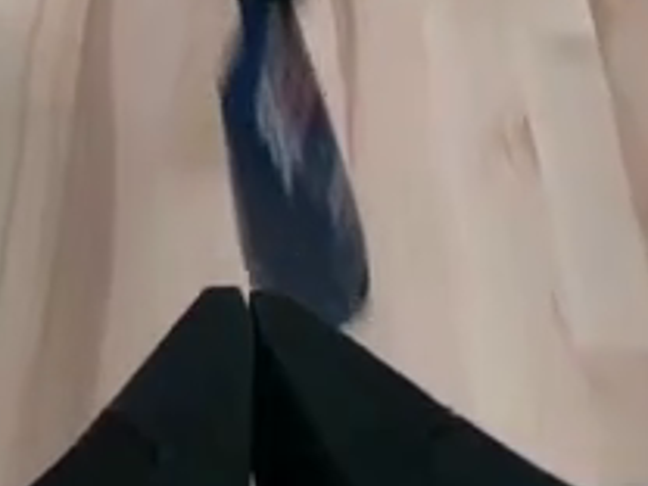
- How far is the surface at column 294, row 247 from me, looking through this camera?
- 0.211 m
- Under 0.2 m from the camera, the surface at column 42, row 247?
- no
- What is the direct line distance between the surface at column 356, row 169 and the surface at column 66, row 347?
- 0.165 m
- Estimate the distance that separates the surface at column 565, row 54 and the surface at column 250, row 116.
- 0.410 m
- Could you estimate how far the surface at column 565, row 54 is from the camera?
- 0.558 m
